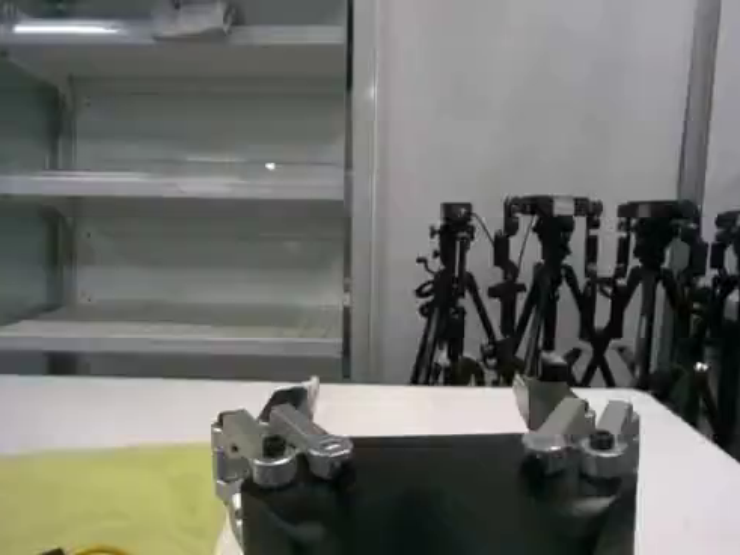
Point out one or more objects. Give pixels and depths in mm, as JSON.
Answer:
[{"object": "shirt", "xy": [73, 499], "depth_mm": 424}]

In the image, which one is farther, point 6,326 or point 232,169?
point 232,169

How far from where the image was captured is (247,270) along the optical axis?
1.55 meters

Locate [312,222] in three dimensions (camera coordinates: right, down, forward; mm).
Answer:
(-168, -164, 1523)

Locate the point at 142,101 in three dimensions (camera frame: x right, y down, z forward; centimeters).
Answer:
(-68.2, -52.9, 156.7)

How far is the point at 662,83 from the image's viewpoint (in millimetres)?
1599

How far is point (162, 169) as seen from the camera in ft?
5.19

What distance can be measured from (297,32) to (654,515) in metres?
1.15

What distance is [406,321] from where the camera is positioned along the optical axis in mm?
1700

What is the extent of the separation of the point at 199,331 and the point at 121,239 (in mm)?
523

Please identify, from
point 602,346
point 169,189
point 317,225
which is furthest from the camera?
point 317,225

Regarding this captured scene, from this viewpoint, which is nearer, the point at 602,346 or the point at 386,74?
the point at 602,346

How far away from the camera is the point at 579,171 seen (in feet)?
5.42

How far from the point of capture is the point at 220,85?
153.3 cm

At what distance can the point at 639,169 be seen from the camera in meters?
1.64

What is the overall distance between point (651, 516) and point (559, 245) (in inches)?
37.56

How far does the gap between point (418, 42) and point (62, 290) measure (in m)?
1.35

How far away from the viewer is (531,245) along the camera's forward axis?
1.46 meters
